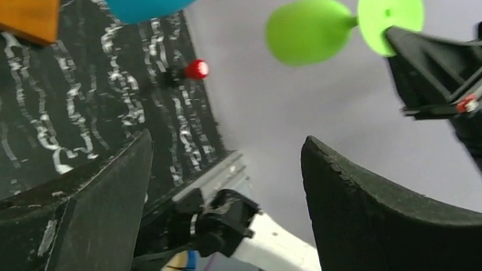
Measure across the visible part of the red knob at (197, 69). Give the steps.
Actual span ≈ 4.4 cm
Edge pixels: (184, 69), (208, 69)
Span in the image = 208 - 184 = 24 px
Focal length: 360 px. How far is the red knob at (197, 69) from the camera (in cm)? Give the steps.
Distance = focal length × actual span / span in the image = 360 × 4.4 / 24 = 66.0 cm
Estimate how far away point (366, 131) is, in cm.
68.7
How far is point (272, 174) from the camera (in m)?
0.80
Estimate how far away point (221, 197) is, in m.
0.53
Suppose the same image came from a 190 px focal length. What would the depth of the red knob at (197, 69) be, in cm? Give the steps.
Distance = focal length × actual span / span in the image = 190 × 4.4 / 24 = 34.8 cm
